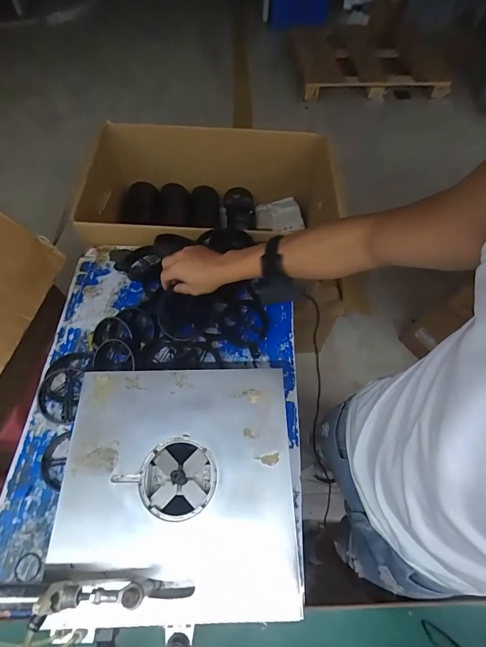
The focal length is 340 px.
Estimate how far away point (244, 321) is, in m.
0.723
